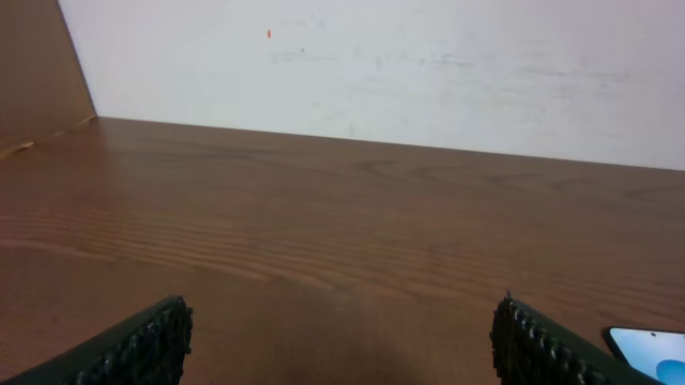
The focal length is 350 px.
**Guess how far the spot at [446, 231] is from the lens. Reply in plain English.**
Seen from the camera, the spot at [446, 231] lies at a depth of 0.401 metres.

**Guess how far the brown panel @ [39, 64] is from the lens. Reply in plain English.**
Seen from the camera, the brown panel @ [39, 64] lies at a depth of 0.543 metres.

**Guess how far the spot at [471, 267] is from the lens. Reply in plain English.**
Seen from the camera, the spot at [471, 267] lies at a depth of 0.352 metres.

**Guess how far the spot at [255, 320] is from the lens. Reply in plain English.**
Seen from the camera, the spot at [255, 320] lies at a depth of 0.286 metres.

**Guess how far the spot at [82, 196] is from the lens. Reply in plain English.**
Seen from the camera, the spot at [82, 196] lies at a depth of 0.428 metres.

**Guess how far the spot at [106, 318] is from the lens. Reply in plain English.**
Seen from the camera, the spot at [106, 318] lies at a depth of 0.280 metres.

